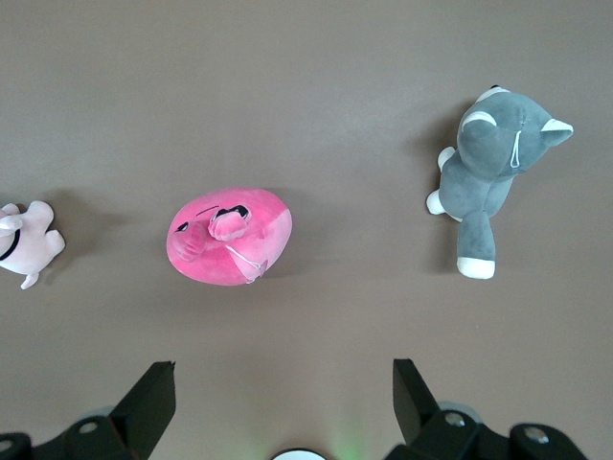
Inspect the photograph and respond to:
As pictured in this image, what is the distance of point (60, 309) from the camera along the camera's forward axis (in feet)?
2.192

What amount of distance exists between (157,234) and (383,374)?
1.573 ft

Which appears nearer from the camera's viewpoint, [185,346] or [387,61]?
[387,61]

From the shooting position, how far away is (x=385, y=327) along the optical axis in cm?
66.8

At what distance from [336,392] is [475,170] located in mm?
462

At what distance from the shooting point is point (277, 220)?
1.748 feet

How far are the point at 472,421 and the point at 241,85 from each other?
1.952ft

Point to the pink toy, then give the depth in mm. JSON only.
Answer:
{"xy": [230, 238], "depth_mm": 452}

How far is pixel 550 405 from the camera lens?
0.691 meters

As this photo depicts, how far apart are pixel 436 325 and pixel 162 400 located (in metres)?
0.608

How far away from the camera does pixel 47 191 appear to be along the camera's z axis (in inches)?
24.85

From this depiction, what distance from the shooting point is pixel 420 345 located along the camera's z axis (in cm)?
67.3

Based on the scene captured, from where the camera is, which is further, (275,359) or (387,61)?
(275,359)

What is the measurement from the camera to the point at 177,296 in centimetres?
66.2

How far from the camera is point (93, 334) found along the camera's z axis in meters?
0.676

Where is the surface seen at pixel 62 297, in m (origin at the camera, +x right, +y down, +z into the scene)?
(-0.445, 0.119, 0.664)

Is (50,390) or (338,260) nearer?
(338,260)

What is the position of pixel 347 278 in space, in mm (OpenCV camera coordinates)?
(67, 82, 653)
